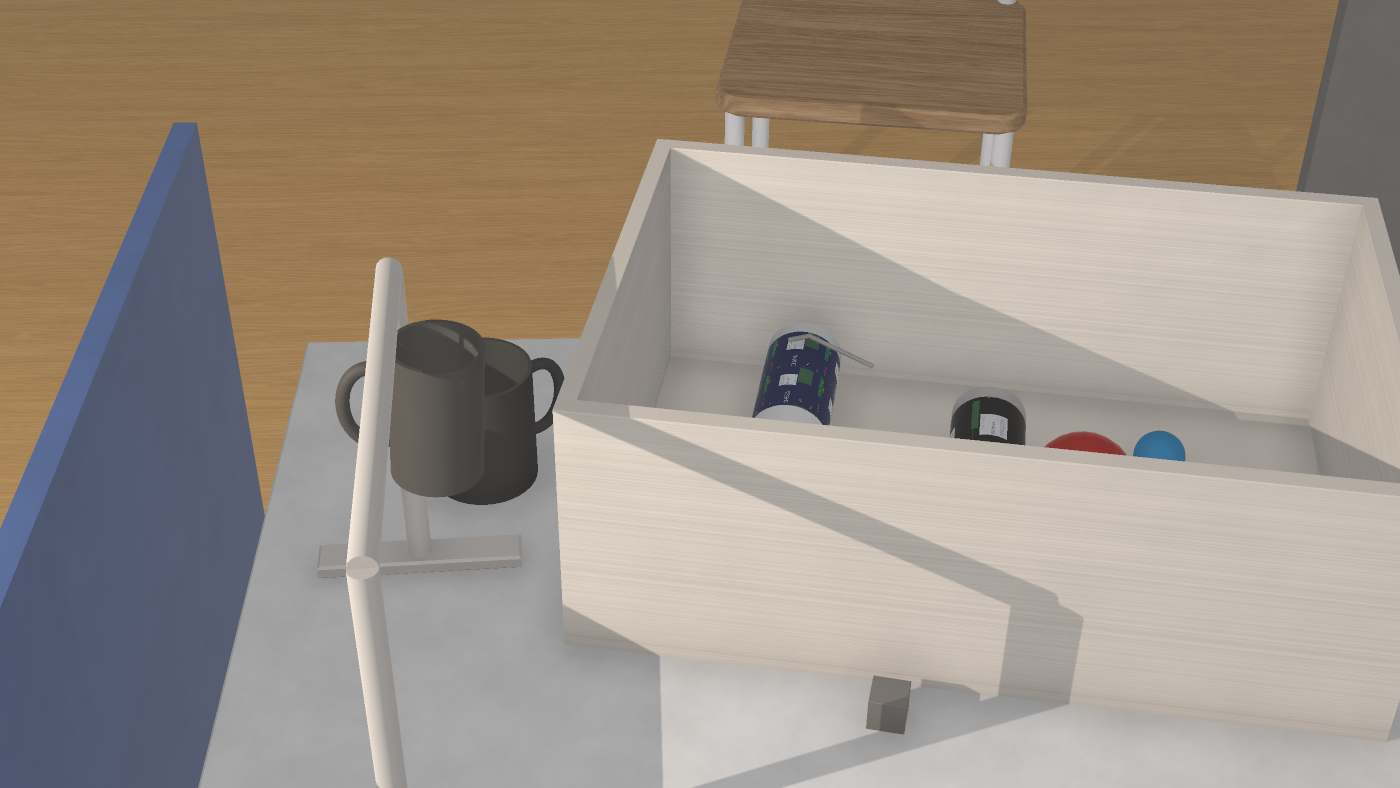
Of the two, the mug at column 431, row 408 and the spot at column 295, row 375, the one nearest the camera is the mug at column 431, row 408.
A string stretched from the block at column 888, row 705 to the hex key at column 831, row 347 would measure 38 centimeters.
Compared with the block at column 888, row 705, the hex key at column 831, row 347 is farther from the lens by 28 centimeters.
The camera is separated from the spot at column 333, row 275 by 304 centimeters.
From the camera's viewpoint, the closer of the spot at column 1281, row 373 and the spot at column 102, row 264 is the spot at column 1281, row 373.
